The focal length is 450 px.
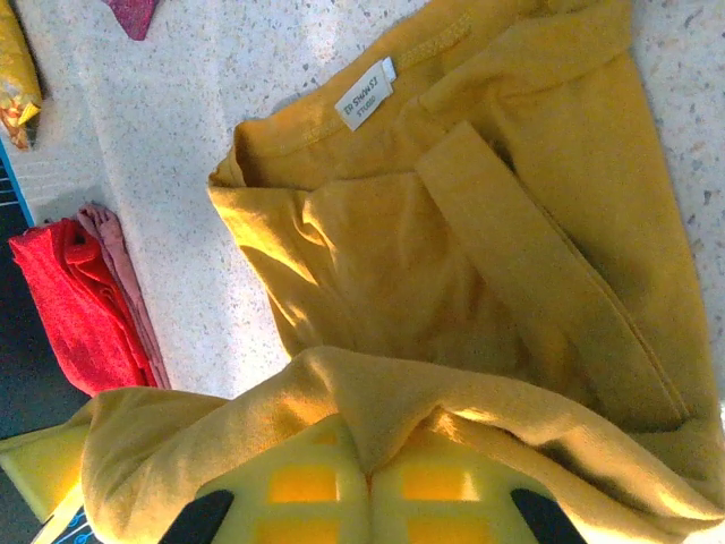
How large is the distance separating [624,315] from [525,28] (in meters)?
0.11

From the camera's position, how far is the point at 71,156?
0.48 meters

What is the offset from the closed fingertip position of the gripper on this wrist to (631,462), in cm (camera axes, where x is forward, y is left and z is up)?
(3.9, -7.9, -2.1)

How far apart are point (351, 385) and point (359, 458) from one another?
0.02 m

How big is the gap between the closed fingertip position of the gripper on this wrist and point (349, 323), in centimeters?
17.3

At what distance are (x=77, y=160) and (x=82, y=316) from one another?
0.18m

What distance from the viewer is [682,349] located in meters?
0.16

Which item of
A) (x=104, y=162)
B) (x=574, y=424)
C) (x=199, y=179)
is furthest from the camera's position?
(x=104, y=162)

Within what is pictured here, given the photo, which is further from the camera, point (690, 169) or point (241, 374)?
point (241, 374)

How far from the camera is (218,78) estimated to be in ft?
0.95

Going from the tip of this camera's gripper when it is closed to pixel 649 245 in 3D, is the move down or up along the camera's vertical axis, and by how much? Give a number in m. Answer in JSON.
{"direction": "up", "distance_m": 0.046}

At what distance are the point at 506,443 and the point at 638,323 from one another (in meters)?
0.08

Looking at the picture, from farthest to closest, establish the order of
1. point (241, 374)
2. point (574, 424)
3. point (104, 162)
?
1. point (104, 162)
2. point (241, 374)
3. point (574, 424)

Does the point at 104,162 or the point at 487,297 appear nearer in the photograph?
the point at 487,297

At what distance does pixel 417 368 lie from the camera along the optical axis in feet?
0.33

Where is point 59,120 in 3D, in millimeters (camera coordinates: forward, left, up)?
(473, 328, 168)

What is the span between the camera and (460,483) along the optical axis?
7.1 cm

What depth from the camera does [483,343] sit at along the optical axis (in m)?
0.21

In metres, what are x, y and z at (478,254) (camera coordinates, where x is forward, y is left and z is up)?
(0.194, -0.050, 0.010)

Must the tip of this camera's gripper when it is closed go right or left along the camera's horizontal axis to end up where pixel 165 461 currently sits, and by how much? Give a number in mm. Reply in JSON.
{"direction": "left", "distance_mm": 69}

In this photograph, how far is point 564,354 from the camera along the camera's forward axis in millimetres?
182

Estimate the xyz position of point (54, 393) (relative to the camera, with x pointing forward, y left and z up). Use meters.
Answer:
(0.694, 0.490, -0.186)

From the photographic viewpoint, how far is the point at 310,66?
24.0cm

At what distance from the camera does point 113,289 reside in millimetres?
455

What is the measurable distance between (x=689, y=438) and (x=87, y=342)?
1.931ft

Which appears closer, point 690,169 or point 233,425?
point 233,425

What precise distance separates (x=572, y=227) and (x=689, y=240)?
3.9cm
